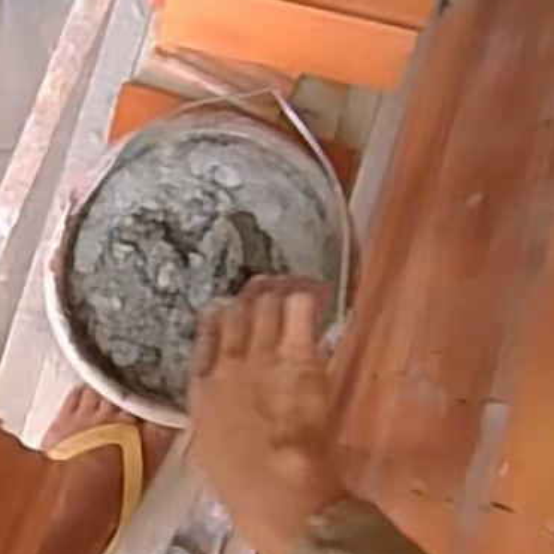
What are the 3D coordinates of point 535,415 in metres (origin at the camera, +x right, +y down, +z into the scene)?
(0.261, 0.140, 1.092)

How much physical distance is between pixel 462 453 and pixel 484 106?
0.542 meters

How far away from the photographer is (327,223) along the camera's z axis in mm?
834

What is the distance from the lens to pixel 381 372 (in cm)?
161.6

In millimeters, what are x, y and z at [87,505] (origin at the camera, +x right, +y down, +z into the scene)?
(-159, 190, 860)

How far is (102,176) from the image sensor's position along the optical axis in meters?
0.806

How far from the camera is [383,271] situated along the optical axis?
5.711ft

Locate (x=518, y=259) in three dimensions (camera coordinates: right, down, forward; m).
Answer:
(0.278, -0.023, 1.227)

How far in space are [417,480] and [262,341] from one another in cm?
80.4

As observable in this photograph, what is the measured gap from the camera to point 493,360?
1231 millimetres

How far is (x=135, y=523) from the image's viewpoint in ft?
3.066

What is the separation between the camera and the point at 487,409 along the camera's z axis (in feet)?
3.949

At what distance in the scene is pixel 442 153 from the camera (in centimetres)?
164.1

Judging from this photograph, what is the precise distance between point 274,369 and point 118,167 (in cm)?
30.7

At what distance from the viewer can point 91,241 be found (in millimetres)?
811

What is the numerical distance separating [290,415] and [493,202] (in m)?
0.888
